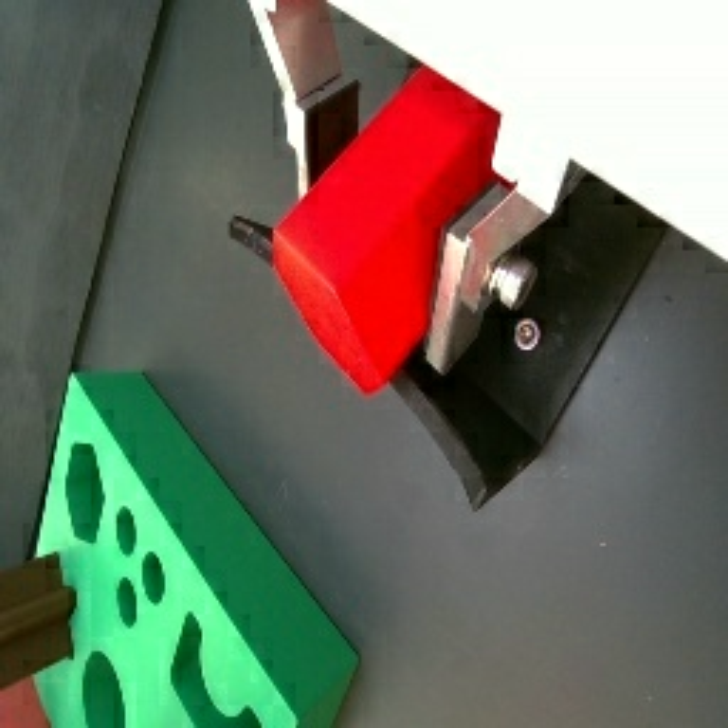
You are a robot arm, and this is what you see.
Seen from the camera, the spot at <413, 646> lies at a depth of 21.3 cm.
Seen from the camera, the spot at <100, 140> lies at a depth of 33.1 cm.
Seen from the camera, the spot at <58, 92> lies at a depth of 31.7 cm.
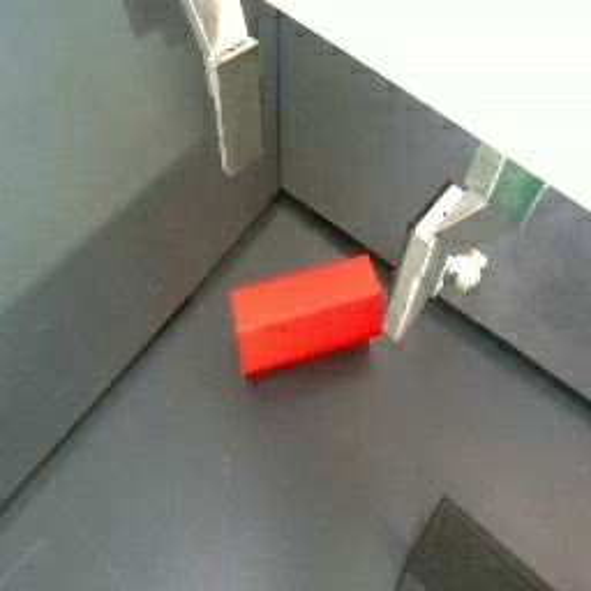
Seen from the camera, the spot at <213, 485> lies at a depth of 23.1 cm.
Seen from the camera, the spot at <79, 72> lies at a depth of 23.9 cm.
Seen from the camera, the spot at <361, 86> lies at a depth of 31.0 cm.
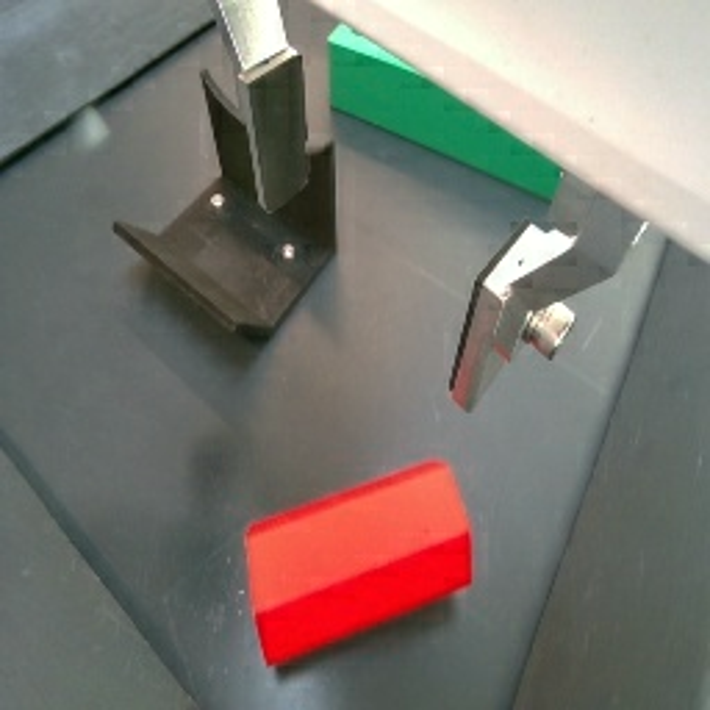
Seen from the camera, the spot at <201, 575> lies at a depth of 23.4 cm.
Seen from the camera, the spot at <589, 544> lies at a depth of 22.2 cm.
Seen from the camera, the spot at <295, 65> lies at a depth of 14.8 cm.
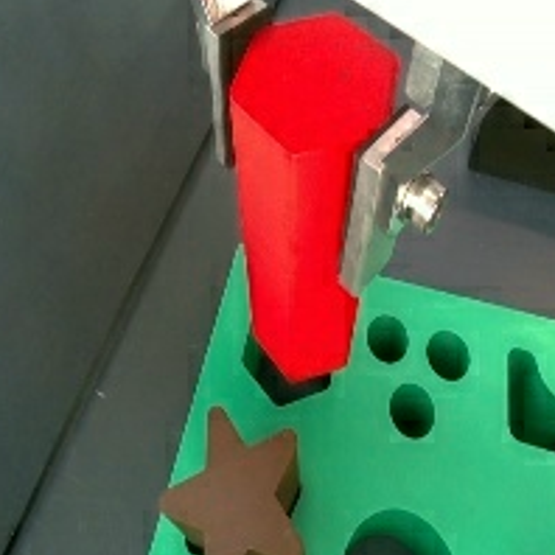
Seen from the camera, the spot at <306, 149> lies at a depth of 11.3 cm.
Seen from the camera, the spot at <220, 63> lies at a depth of 13.3 cm.
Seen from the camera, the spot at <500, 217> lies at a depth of 33.0 cm.
